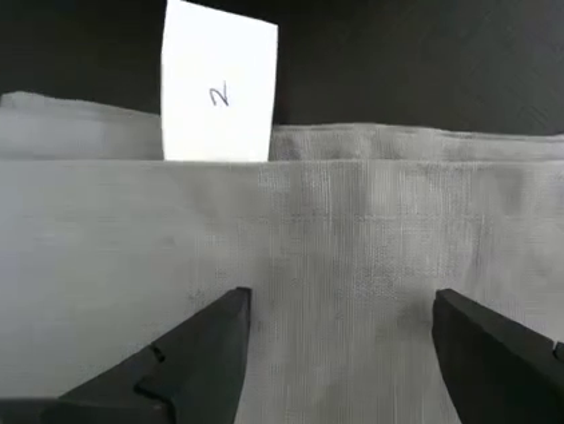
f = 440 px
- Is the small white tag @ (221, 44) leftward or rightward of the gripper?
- Left, no doubt.
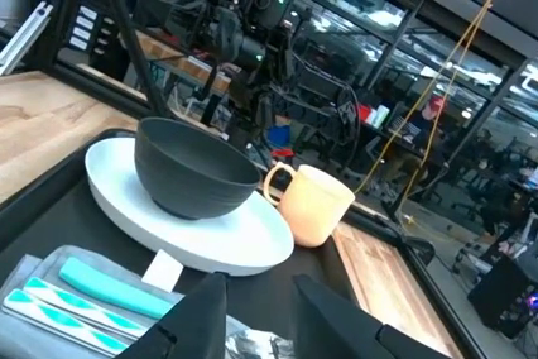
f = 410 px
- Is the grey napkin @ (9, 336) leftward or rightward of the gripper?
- Left, no doubt.
